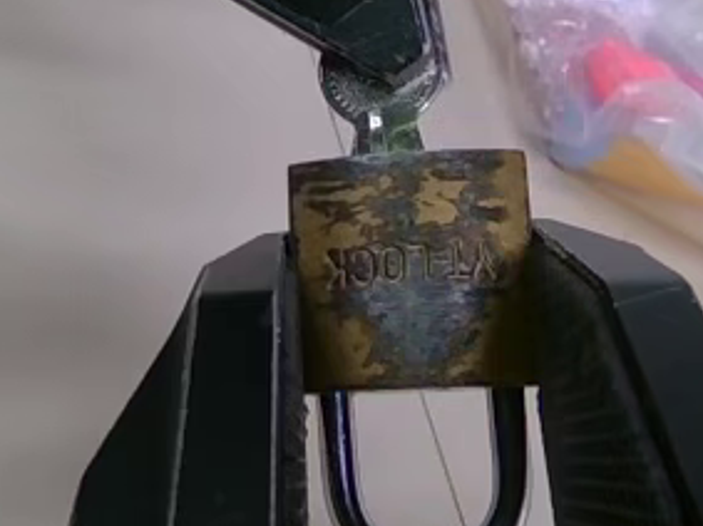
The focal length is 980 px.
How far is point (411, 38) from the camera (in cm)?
10.6
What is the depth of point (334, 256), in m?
0.097
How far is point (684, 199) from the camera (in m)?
0.426
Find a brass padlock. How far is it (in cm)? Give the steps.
Position in the image: (411, 241)
Opposite edges: (408, 155), (415, 385)
Size in the image = √((415 - 408)² + (385 - 155)²) = 230 px
Actual size ≈ 2.3 cm
Distance = focal length · actual size / size in the image = 980 · 2.3 / 230 = 9.8 cm
